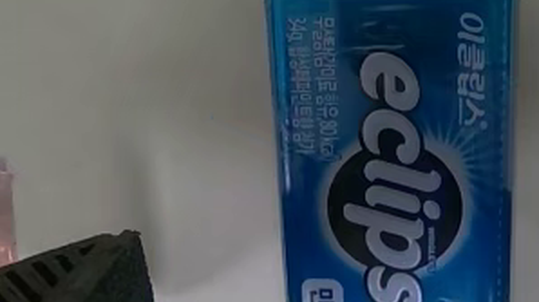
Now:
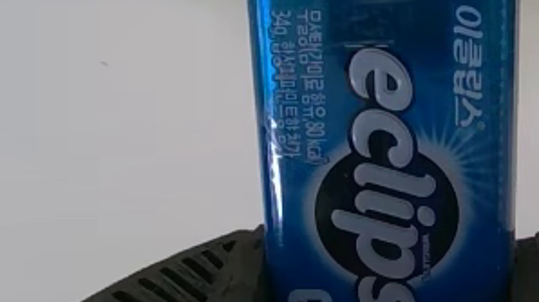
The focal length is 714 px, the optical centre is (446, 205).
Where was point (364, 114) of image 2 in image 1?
moved
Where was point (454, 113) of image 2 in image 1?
moved
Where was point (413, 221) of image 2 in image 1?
moved
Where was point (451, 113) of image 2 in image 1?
moved
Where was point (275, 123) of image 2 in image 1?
moved
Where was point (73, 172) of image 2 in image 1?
out of view
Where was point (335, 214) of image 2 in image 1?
moved
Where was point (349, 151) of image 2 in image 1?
moved
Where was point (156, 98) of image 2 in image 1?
out of view
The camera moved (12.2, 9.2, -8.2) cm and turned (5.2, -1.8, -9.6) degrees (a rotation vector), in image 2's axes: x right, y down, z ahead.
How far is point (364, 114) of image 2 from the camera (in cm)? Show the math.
Same point in image 1: it moved, so can't triangulate
Depth by eye ≈ 9.9 cm
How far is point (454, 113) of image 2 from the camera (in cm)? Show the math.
Same point in image 1: it moved, so can't triangulate
Depth by eye ≈ 9.9 cm
